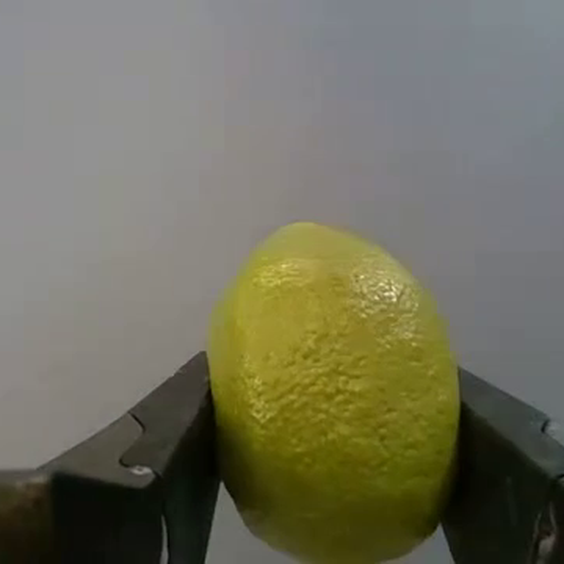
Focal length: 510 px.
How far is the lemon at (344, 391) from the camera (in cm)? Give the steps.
Actual size ≈ 3.7 cm
Endpoints: (214, 406), (456, 379)
Size in pixels = √((456 - 214)² + (406 - 379)²) = 244 px
Depth = focal length · actual size / size in pixels = 510 · 3.7 / 244 = 7.7 cm
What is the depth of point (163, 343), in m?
0.151
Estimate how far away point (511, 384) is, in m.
0.145
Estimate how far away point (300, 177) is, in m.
0.159
